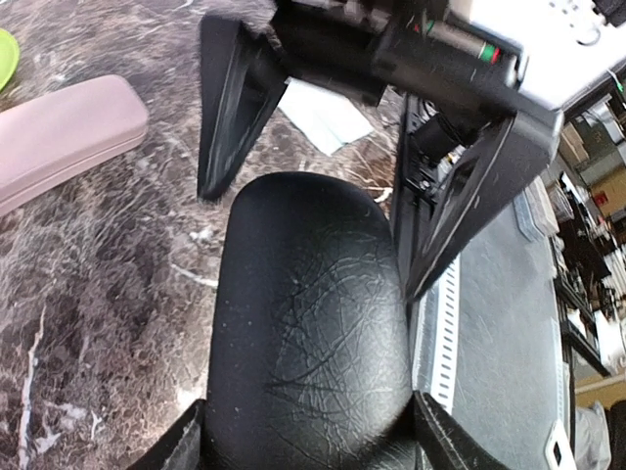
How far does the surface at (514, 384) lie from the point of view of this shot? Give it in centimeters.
~37.7 cm
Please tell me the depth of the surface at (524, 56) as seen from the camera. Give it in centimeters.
~8.8 cm
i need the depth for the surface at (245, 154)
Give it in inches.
~5.8 in
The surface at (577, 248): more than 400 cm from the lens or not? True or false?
false
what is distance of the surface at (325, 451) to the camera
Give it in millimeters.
~70 mm
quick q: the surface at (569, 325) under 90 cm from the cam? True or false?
true
